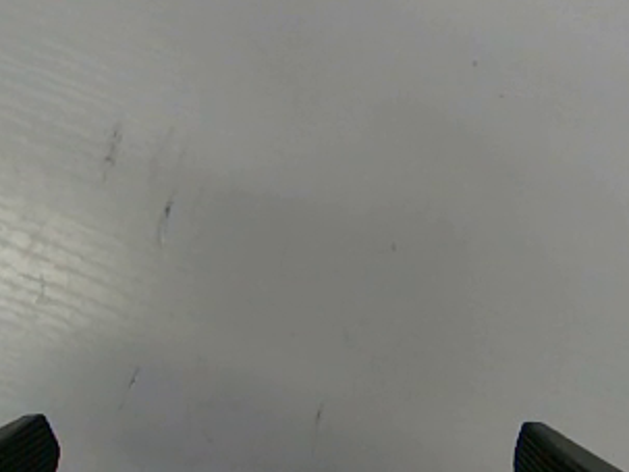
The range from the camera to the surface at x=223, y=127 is 11.0 inches.
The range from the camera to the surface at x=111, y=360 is 10.2 inches.
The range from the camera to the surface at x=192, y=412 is 10.4 inches.
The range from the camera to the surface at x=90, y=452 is 10.0 inches.
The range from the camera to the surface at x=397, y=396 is 11.2 inches.
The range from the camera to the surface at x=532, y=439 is 5.4 inches.
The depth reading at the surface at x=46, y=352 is 10.0 inches.
